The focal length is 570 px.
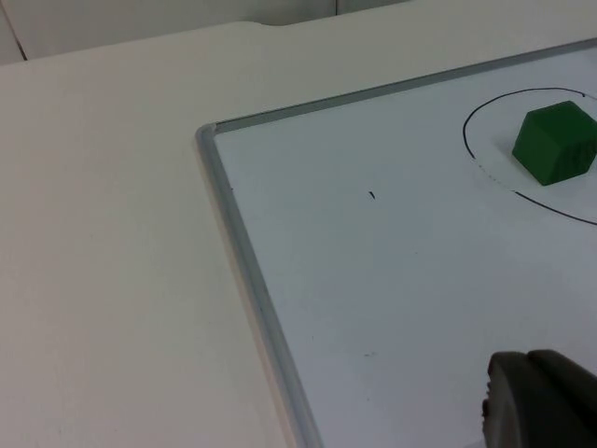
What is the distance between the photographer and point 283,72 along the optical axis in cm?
65.7

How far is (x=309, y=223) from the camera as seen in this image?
0.50 m

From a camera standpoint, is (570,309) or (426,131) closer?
(570,309)

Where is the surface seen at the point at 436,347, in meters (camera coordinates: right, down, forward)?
(0.097, 0.082, 0.417)

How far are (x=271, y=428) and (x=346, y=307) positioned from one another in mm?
108

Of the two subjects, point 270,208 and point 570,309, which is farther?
point 270,208

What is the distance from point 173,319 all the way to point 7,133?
11.91 inches

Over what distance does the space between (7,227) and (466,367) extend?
39.8 cm

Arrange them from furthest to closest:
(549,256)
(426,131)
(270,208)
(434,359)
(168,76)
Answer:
(168,76) → (426,131) → (270,208) → (549,256) → (434,359)

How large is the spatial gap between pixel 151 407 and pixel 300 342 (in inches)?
4.42

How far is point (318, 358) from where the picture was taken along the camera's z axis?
0.41 metres

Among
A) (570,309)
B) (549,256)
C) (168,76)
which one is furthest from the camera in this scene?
(168,76)

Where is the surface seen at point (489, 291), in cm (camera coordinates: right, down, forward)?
(14.6, 4.5, 44.9)

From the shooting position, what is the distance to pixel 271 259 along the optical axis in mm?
473

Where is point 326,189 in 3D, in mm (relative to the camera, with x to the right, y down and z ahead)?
(23, -42, 526)

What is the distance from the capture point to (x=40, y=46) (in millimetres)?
680

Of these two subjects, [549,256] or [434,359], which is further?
[549,256]

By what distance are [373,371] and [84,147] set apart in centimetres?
36.6

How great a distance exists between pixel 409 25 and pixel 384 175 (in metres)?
0.28

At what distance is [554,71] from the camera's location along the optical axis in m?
0.64

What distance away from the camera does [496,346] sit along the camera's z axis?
417 mm

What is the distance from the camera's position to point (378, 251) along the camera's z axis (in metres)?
0.48

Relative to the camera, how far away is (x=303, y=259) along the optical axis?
47.2cm
